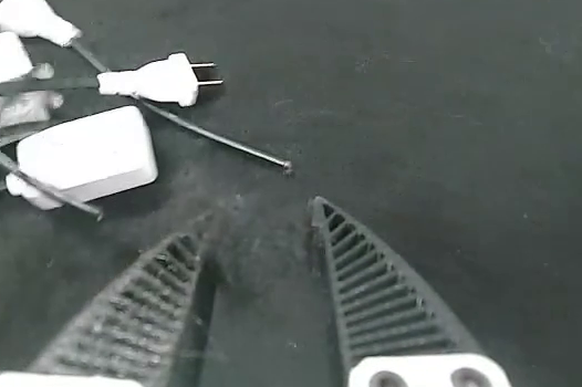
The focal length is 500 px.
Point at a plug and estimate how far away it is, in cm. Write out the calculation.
Location: (163, 81)
Edge pixels: (156, 101), (162, 59)
Size in the image = sqrt((162 - 156)^2 + (101 - 59)^2) = 42 px
Physical size ≈ 1.9 cm
Depth = focal length * physical size / size in the image = 500 * 1.9 / 42 = 22.6 cm
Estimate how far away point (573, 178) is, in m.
0.216
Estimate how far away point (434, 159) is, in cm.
22.0
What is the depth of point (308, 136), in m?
0.225
